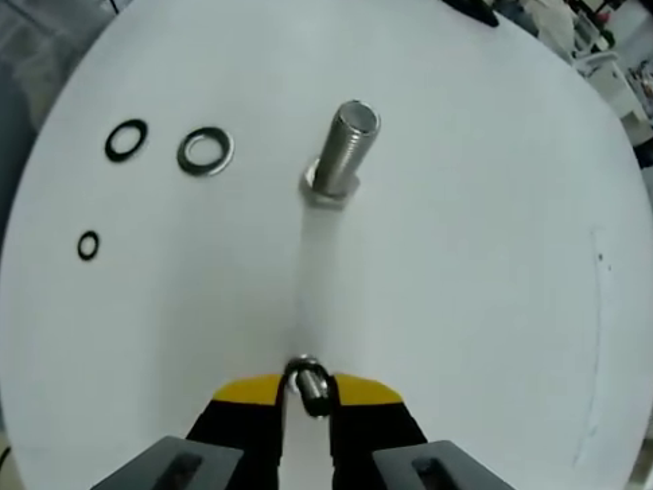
In this image, is the surface at (217, 225) over 7.8 cm away from the camera?
Answer: Yes
Give the depth of the surface at (465, 225) relative to the camera. [cm] Tell me briefly.
Answer: Somewhere near 18.2 cm.
Where in the image do you see a small washer, and how far from the camera (in cm)?
Answer: (89, 245), 13.1 cm
